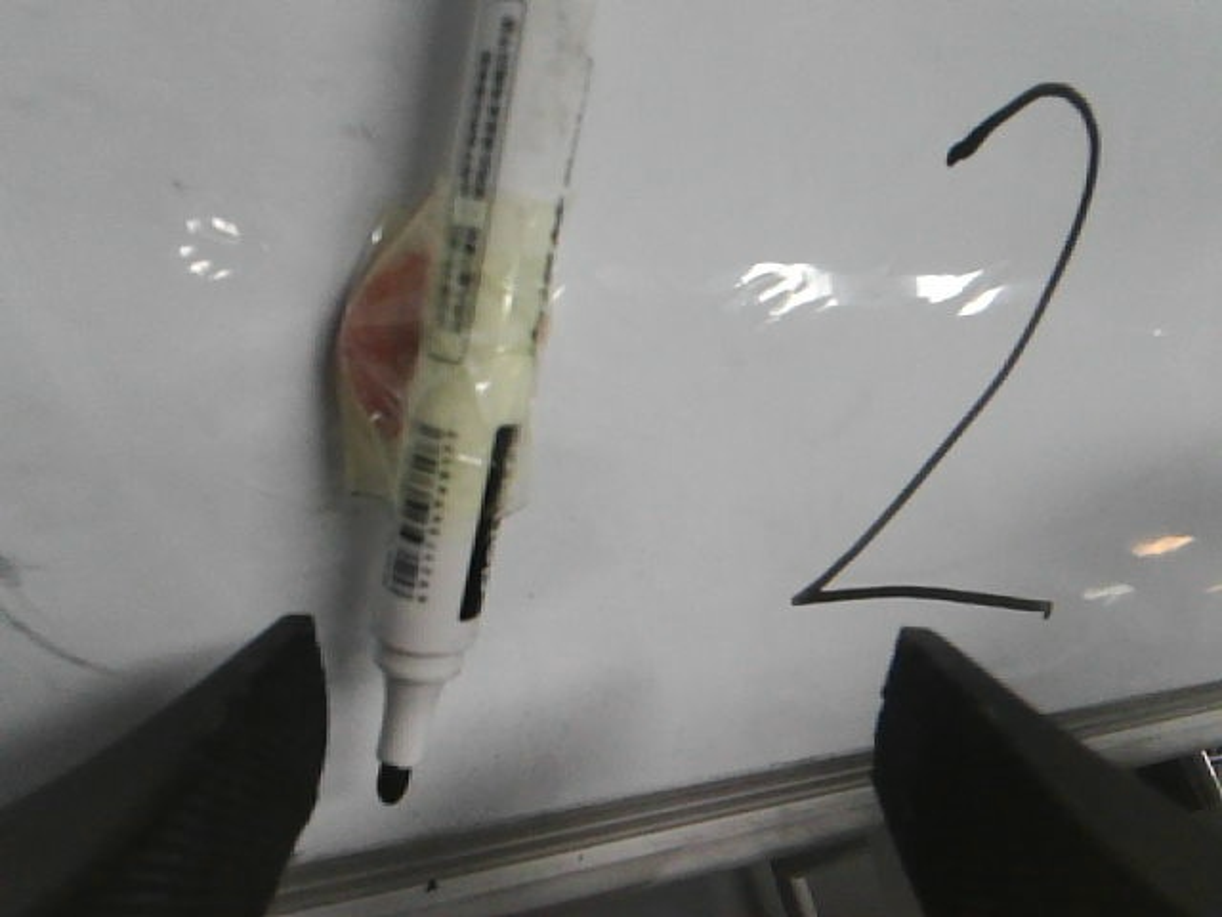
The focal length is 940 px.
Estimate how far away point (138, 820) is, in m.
0.070
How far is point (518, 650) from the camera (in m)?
0.158
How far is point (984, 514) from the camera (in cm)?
19.9
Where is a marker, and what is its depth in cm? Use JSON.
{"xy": [527, 65], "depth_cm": 11.1}
